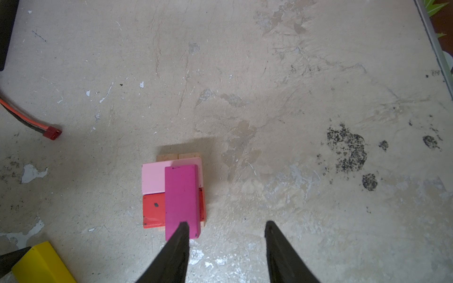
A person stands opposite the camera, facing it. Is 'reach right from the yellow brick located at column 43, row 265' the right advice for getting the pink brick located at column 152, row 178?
no

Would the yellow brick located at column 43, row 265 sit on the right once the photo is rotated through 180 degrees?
yes

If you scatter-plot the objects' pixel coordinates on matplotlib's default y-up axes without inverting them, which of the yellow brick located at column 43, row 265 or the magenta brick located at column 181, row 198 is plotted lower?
the magenta brick

